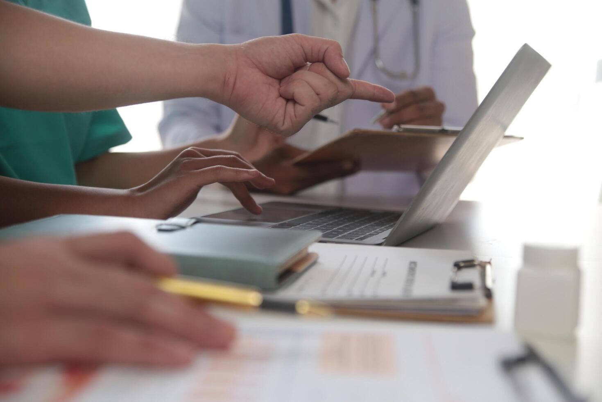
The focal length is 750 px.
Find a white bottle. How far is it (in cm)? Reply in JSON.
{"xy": [548, 291], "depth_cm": 56.8}
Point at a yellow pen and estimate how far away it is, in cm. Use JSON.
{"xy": [238, 296], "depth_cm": 51.5}
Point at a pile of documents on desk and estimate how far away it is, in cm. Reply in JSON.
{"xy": [389, 281], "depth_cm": 62.8}
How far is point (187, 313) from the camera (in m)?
0.501
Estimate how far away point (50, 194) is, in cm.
90.9
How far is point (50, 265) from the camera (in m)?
0.481
